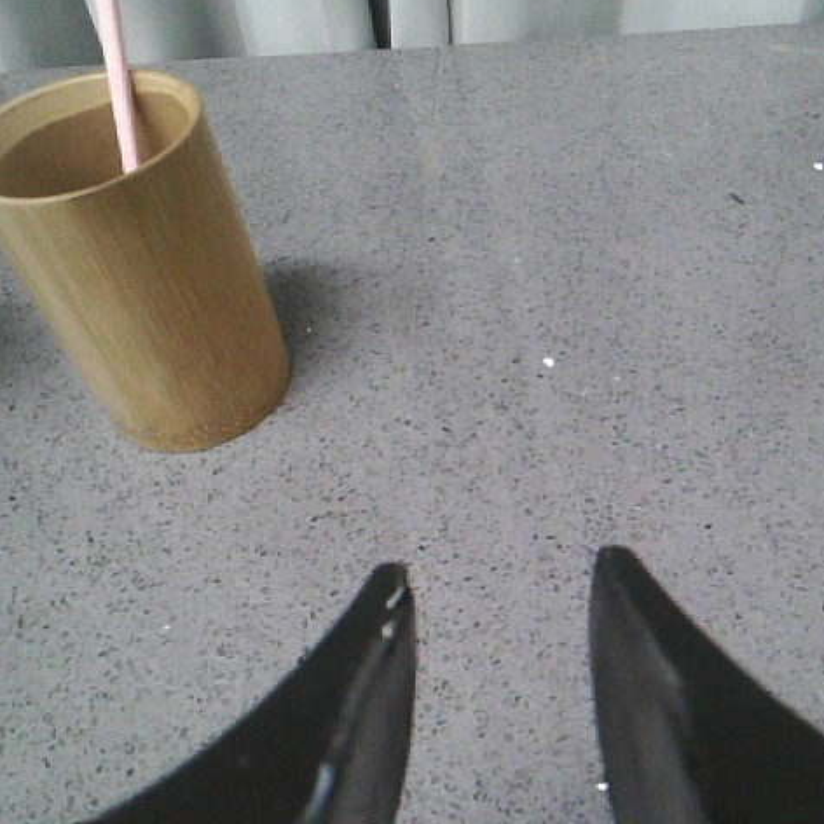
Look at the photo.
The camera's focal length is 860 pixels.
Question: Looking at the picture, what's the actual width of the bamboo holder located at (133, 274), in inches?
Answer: 3.0 inches

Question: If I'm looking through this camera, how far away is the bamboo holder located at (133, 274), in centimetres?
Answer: 28.8 centimetres

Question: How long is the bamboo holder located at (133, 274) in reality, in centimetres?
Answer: 14.7 centimetres

